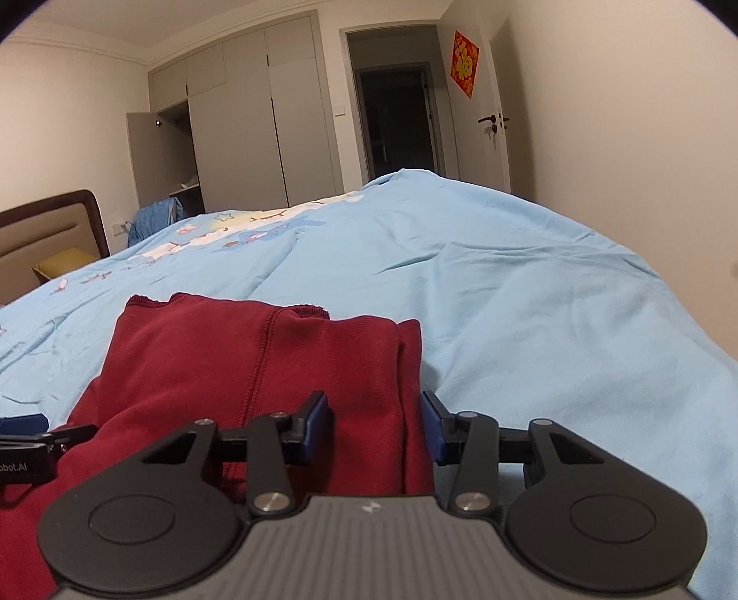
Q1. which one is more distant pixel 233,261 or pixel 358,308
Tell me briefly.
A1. Of the two, pixel 233,261 and pixel 358,308, the farther is pixel 233,261.

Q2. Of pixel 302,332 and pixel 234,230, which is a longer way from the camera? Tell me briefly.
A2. For pixel 302,332 versus pixel 234,230, the deeper object is pixel 234,230.

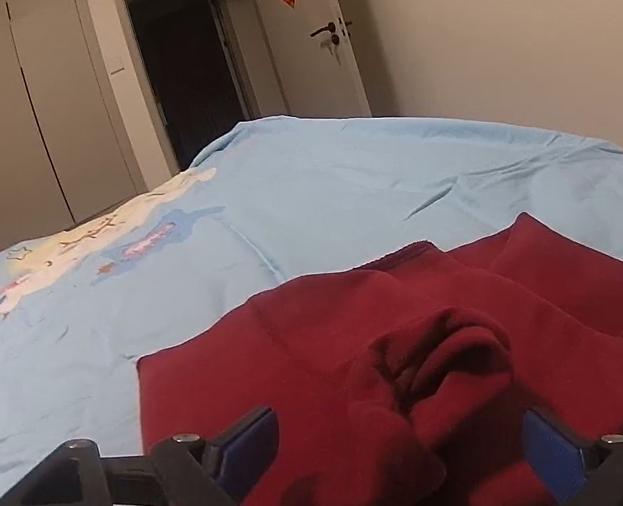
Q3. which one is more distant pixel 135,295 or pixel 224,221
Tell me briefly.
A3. Of the two, pixel 135,295 and pixel 224,221, the farther is pixel 224,221.

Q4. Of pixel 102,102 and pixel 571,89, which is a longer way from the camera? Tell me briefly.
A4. For pixel 102,102 versus pixel 571,89, the deeper object is pixel 102,102.

